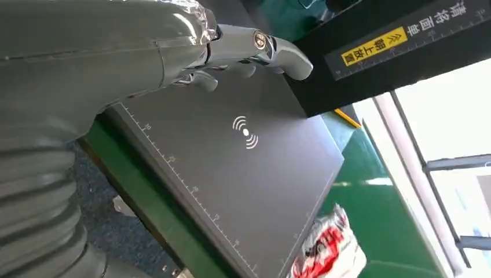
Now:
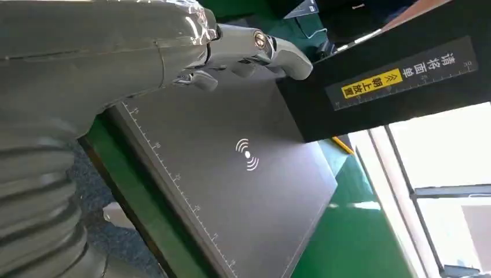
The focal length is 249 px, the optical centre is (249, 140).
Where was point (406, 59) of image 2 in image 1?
[410, 15]
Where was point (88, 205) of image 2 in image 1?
[98, 198]
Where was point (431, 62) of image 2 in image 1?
[438, 15]
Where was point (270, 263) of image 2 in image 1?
[276, 241]
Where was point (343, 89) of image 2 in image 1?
[343, 56]
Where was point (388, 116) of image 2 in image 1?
[393, 80]
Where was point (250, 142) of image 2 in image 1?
[248, 119]
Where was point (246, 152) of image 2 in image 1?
[244, 130]
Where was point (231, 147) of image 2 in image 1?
[227, 127]
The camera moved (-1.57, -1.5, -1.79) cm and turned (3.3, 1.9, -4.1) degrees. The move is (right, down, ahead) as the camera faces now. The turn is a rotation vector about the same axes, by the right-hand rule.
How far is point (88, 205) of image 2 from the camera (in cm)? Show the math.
Match in image 1: (98, 198)
Lens distortion: small
Corrected for the turn = (98, 198) rotated by (-3.3, -1.9, 4.1) degrees = (80, 203)
Parallax in x = 80 − 88 = -8 px, too small to triangulate
Estimated depth ≈ 88.1 cm
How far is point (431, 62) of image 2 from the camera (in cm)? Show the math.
Match in image 1: (438, 15)
Lens distortion: small
Corrected for the turn = (438, 15) rotated by (-3.3, -1.9, 4.1) degrees = (428, 48)
Parallax in y = 48 − 62 = -14 px
Pixels from centre = 48 − 140 = -92 px
Depth = (focal length × move down − pixels from centre × move ahead) / parallax = (249 × (-1.5) − (-92) × (-1.79)) / (-14) = (-373.5 − 164.68) / (-14) = -538.18 / (-14) = 38.4 cm
